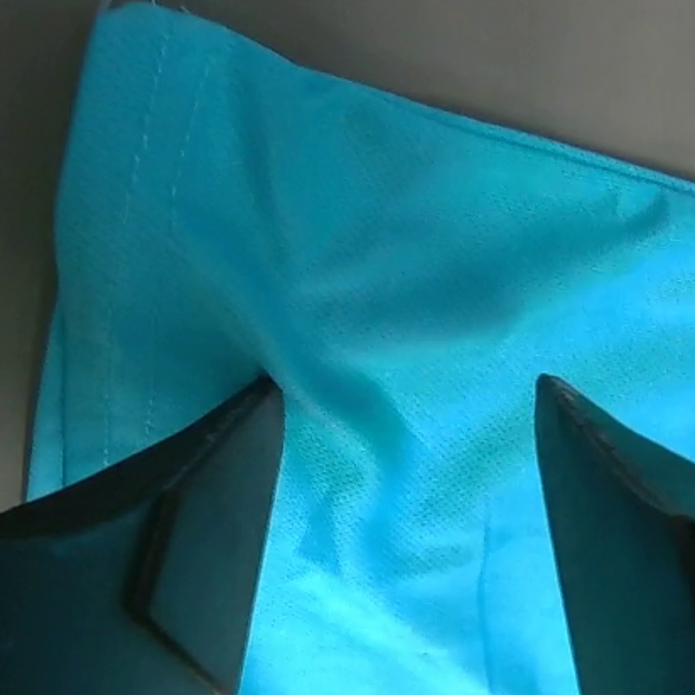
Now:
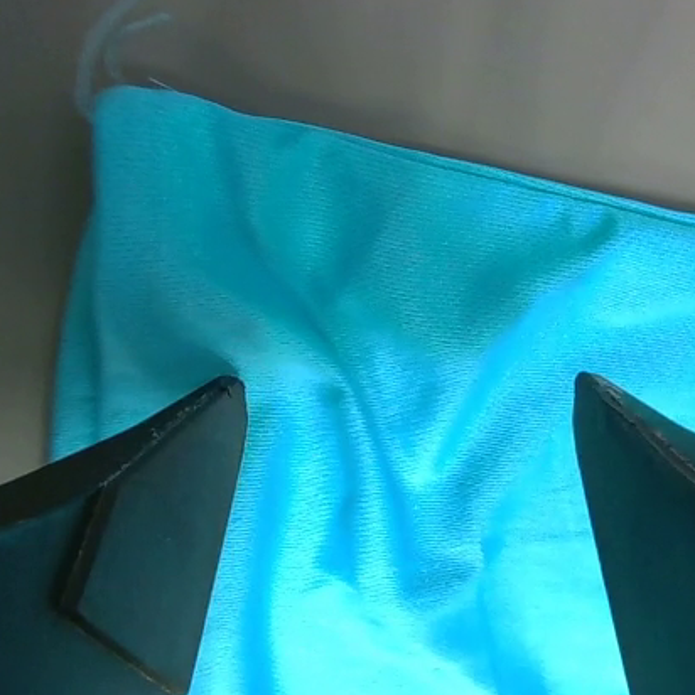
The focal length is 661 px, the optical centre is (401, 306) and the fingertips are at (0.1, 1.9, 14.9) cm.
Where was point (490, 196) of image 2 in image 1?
[532, 169]
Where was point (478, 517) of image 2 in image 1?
[484, 509]
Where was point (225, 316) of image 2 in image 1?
[240, 284]
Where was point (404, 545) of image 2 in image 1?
[396, 535]
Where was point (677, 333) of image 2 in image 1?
out of view
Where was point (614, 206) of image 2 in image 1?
[668, 187]
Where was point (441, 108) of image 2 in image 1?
[485, 68]
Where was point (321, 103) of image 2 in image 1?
[356, 53]
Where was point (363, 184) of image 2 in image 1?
[393, 148]
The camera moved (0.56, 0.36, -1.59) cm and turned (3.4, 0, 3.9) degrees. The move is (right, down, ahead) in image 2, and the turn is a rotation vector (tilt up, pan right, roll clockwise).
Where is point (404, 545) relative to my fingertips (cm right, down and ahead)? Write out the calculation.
Same point in image 1: (396, 535)
Lens distortion: small
Corrected for the turn = (396, 535) rotated by (-3.4, 0, -3.9) degrees = (413, 580)
Parallax in y = 580 − 545 = 35 px
Pixels from centre = 580 − 306 = 274 px
Depth = (focal length × move down − pixels from centre × move ahead) ÷ parallax = (661 × 0.36 − 274 × (-1.59)) ÷ 35 = (237.96 − (-435.66)) ÷ 35 = 673.62 ÷ 35 = 19.2 cm
Right of the camera = (x − centre x) × depth ÷ focal length = (404 − 401) × 19.2 ÷ 661 = 0.1 cm
Down from the camera = (y − centre y) × depth ÷ focal length = (545 − 306) × 19.2 ÷ 661 = 6.9 cm
From the fingertips = (right, down, depth) − fingertips = (0.1, 6.9, 19.2) − (0.1, 1.9, 14.9) = (0.0, 5.0, 4.3) cm
Between the fingers? no
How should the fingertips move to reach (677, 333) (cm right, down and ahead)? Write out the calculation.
Same point in image 1: out of view, so can't triangulate
Depth by eye ≈ 18.9 cm
Right of the camera = (x − centre x) × depth ÷ focal length = (677 − 401) × 18.9 ÷ 661 = 7.9 cm
Down from the camera = (y − centre y) × depth ÷ focal length = (333 − 306) × 18.9 ÷ 661 = 0.8 cm
From the fingertips = (right, down, depth) − fingertips = (7.9, 0.8, 18.9) − (0.1, 1.9, 14.9) = (7.8, -1.1, 4.0) cm
Between the fingers? no
